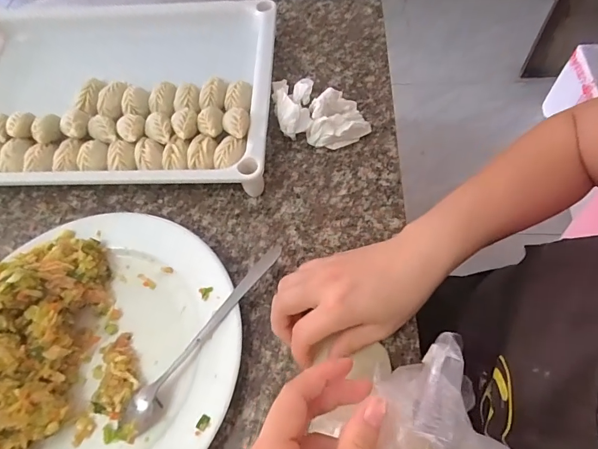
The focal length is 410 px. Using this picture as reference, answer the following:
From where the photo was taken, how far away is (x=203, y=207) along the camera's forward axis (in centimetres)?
41.9

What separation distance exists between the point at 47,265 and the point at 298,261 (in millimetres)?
212

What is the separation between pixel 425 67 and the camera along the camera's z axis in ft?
4.82

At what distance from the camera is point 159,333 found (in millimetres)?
353

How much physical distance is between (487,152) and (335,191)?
939 mm

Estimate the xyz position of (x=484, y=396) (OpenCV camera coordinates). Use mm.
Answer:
(156, 144, 344)

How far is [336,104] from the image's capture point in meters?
0.44

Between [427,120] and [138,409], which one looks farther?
[427,120]

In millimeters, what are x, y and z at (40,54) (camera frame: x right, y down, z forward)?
(-354, -233, 556)

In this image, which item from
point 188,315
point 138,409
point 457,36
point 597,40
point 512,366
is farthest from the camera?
point 457,36

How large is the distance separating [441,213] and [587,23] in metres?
1.17

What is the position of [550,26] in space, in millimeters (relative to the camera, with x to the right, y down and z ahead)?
(756, -596, 1179)

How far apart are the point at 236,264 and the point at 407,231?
0.16 m

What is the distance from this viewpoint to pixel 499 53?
57.53 inches

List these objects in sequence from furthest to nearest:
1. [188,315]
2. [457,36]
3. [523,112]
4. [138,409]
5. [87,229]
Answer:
[457,36] > [523,112] > [87,229] > [188,315] > [138,409]

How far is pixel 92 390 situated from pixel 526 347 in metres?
0.33

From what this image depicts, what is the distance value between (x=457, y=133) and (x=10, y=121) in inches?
50.18

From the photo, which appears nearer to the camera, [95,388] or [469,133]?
[95,388]

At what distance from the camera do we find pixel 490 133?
1331mm

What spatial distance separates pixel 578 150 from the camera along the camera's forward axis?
1.088ft

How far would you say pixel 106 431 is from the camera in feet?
1.06

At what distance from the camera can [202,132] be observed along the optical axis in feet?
1.34
